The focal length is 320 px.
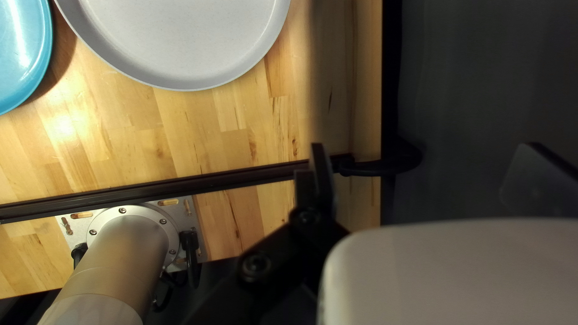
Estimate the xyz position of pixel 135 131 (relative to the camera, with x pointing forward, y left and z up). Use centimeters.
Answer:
(41.1, 19.5, 3.8)

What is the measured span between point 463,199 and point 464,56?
0.183 meters

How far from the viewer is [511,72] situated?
1.071 ft

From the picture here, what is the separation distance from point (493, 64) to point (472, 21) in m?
0.058

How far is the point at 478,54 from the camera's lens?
36.1 cm

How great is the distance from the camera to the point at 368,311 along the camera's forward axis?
0.203 feet

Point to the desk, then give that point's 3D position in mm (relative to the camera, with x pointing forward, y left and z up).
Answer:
(138, 132), at (412, 191, 37)

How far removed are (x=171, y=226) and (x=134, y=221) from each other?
0.056 metres

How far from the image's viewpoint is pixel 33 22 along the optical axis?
345 millimetres

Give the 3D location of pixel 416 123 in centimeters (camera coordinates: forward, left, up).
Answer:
(48.9, -20.0, 5.8)

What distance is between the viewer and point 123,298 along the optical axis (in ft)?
1.062

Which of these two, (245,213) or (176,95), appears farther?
(245,213)

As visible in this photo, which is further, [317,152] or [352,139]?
[352,139]

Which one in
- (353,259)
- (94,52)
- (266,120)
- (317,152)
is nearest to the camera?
(353,259)

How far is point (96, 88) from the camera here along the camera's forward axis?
0.385 m

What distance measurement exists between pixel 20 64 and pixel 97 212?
0.658 feet

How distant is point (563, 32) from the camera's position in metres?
0.274

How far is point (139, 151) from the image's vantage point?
0.422 meters
